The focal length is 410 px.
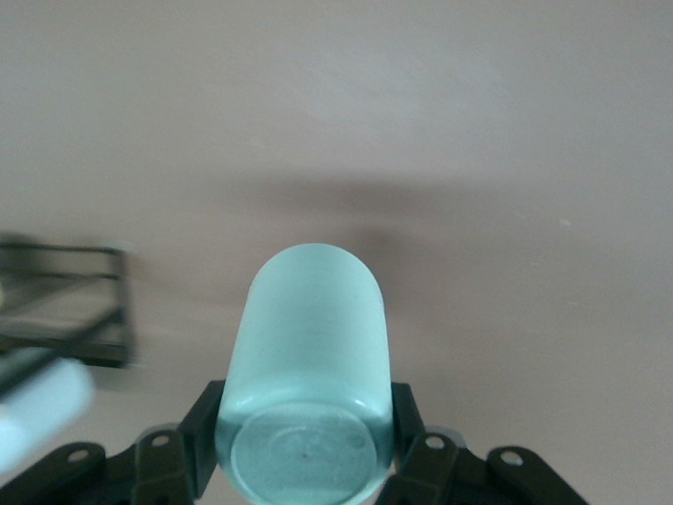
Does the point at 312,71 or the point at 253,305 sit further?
the point at 312,71

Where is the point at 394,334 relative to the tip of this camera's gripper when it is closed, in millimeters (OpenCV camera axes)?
(67, 21, 246)

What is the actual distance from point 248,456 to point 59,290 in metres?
0.406

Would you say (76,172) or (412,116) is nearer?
(412,116)

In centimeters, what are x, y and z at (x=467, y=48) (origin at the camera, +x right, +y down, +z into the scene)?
(10.6, -17.0, 33.4)

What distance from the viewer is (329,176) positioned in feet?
1.222

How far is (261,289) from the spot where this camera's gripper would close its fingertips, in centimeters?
5.1

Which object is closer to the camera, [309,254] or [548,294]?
[309,254]

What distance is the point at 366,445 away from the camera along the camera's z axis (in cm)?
12.4

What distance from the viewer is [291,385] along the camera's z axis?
0.396ft

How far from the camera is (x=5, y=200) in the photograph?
0.407 meters

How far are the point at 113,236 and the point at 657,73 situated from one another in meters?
0.509

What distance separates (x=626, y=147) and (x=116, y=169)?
461mm

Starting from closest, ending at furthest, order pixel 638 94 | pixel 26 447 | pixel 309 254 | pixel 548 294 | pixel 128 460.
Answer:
pixel 128 460 → pixel 309 254 → pixel 26 447 → pixel 638 94 → pixel 548 294

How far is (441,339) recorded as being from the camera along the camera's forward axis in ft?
1.333

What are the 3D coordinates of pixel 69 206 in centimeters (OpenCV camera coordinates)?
(-26.9, -4.7, 40.3)

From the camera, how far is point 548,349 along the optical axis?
1.310 ft

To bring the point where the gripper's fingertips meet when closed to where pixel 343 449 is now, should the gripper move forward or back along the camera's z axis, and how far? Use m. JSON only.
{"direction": "back", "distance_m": 0.040}

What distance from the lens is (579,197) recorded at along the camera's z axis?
358 millimetres

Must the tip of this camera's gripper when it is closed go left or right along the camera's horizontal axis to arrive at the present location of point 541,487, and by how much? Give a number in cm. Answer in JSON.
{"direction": "right", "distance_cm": 5.8}

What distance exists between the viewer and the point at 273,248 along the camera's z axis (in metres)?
0.396

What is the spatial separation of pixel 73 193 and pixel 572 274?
0.488 meters

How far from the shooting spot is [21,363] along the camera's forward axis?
1.020 ft

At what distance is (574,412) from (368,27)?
422mm

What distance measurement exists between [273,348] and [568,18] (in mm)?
354

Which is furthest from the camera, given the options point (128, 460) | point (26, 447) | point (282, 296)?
point (26, 447)

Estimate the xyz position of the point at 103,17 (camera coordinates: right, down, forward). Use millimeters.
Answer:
(-206, -207, 352)
